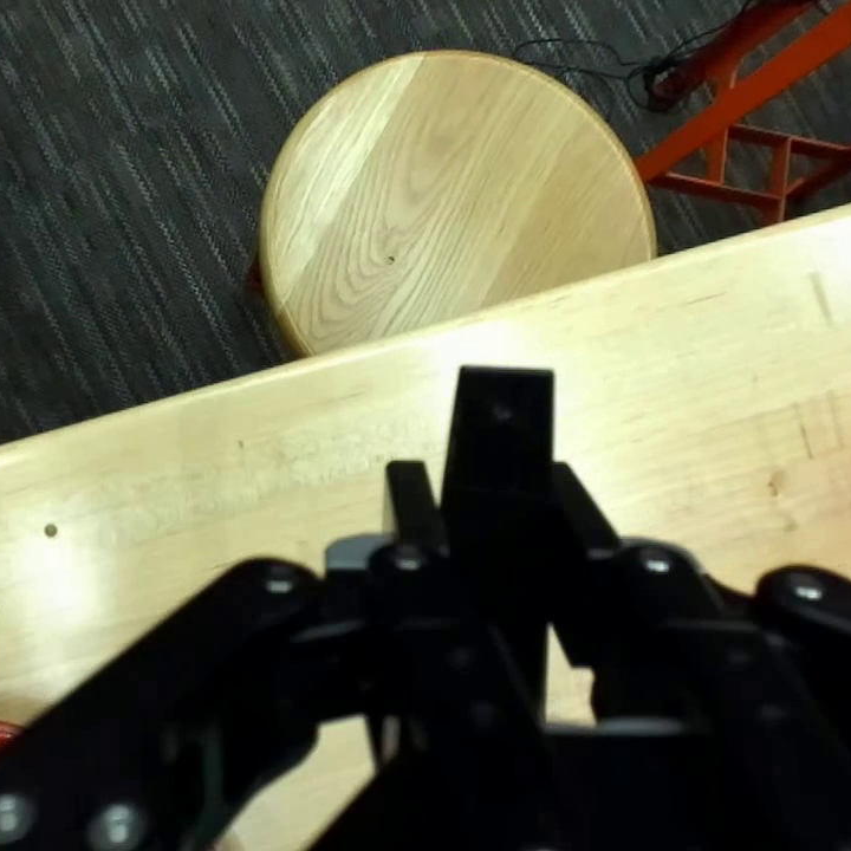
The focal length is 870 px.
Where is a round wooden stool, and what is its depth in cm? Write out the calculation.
Pixel: (458, 215)
Edges: (259, 237), (612, 132)
Size in the image = sqrt((612 - 259)^2 + (237 - 132)^2) = 368 px
True size: about 32.2 cm
Distance = focal length * true size / size in the image = 870 * 32.2 / 368 = 76.1 cm
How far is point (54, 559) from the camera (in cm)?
34.4
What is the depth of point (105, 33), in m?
1.44
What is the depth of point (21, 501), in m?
0.34
